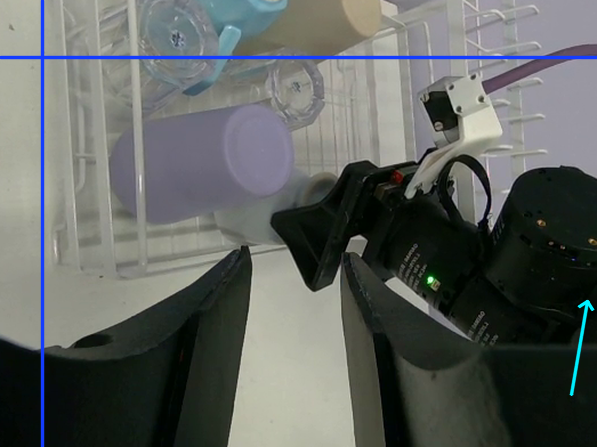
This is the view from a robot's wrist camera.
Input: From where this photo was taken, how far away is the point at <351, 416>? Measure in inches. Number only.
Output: 25.0
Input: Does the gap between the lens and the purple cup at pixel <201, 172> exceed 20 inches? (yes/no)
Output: no
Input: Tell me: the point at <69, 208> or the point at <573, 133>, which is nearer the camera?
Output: point at <69, 208>
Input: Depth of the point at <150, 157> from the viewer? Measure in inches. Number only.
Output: 12.2
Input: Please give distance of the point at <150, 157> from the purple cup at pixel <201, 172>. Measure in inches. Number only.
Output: 2.0
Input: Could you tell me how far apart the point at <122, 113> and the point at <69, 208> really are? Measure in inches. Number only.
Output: 3.9
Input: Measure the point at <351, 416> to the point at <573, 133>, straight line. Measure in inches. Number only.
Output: 20.8
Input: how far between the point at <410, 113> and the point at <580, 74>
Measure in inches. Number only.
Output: 10.3
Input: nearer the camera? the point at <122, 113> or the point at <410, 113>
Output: point at <122, 113>
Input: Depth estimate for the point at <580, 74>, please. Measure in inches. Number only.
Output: 24.7
